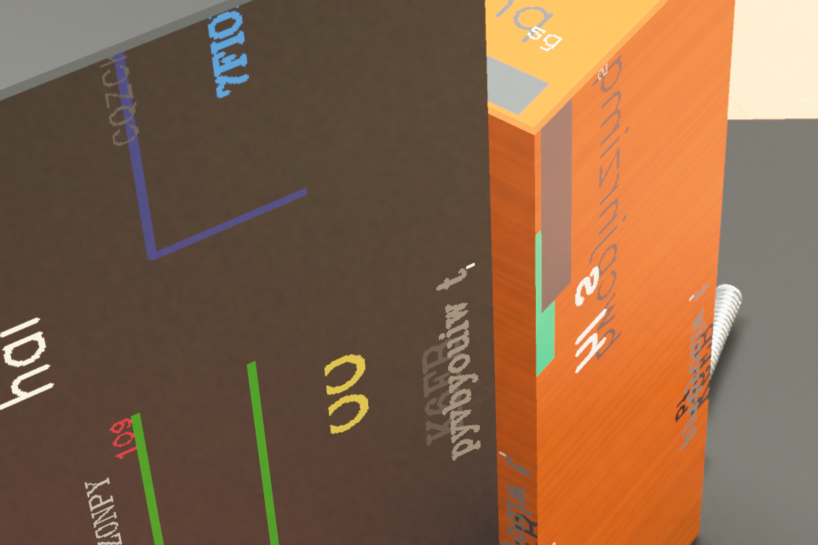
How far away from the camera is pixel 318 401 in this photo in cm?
36.6

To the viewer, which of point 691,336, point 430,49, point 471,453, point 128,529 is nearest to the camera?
point 430,49

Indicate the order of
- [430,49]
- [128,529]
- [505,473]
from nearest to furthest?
[430,49] → [128,529] → [505,473]

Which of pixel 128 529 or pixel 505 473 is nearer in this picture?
pixel 128 529

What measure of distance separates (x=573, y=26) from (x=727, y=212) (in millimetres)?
246

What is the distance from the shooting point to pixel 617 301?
1.737ft

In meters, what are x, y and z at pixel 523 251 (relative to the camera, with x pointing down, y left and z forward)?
(-0.004, -0.022, 0.487)

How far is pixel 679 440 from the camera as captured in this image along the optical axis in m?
0.60

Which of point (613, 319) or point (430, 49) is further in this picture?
point (613, 319)

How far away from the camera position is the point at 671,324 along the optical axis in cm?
56.1

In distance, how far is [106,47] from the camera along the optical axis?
11.93 inches

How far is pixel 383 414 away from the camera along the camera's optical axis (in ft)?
1.23

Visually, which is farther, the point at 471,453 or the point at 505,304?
the point at 505,304

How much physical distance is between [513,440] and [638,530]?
0.08 meters

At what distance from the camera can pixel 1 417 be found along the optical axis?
0.33 meters

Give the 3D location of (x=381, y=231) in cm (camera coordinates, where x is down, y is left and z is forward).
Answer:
(-0.6, 0.4, 34.9)

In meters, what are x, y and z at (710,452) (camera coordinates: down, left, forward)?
(0.046, -0.078, 0.660)

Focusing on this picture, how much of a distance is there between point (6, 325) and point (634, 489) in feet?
0.94

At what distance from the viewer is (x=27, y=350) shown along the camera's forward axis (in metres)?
0.33

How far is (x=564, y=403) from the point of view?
1.736 feet

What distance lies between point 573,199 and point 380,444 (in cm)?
12.1

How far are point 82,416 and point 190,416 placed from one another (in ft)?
0.06

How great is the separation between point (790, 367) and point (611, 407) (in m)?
0.14
